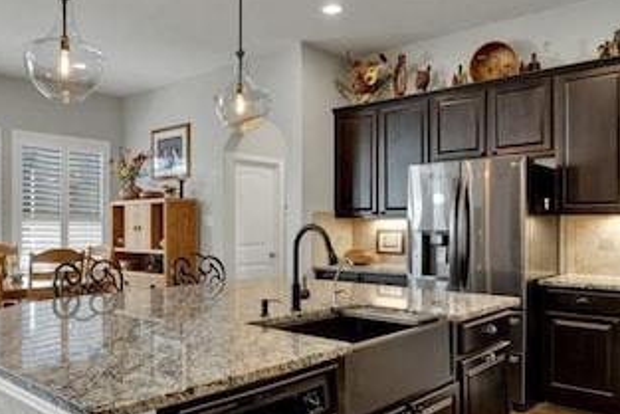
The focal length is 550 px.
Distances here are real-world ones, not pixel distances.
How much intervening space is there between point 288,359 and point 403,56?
4333 mm

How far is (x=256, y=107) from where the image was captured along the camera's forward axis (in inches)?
130

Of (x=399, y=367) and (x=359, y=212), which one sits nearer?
(x=399, y=367)

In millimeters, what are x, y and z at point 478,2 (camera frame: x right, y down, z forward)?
(1284, -1572, 4392)

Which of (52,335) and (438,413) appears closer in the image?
(52,335)

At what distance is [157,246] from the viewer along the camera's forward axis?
5.97 m

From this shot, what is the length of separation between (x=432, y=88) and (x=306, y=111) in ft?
3.91

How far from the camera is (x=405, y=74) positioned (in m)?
5.40

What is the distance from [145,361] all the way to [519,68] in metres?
4.03

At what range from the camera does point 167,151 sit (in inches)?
256

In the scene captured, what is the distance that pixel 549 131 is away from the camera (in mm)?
4265

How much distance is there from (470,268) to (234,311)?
2.30 metres

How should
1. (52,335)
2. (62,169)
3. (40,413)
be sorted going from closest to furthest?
(40,413), (52,335), (62,169)

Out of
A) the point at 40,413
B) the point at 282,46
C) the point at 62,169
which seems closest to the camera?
the point at 40,413

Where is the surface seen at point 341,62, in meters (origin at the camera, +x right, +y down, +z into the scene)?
(0.30, -1.47, 5.70)

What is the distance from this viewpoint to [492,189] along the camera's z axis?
4087mm

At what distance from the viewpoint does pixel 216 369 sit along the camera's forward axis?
4.83 feet

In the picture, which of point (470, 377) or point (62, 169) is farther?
point (62, 169)

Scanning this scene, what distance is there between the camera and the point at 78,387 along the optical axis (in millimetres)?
1278

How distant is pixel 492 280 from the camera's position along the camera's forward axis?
13.4 ft

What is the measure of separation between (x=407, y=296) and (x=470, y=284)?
1340mm

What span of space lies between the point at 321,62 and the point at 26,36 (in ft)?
8.96

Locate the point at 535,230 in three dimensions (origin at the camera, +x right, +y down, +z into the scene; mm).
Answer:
(1610, 177, 4074)
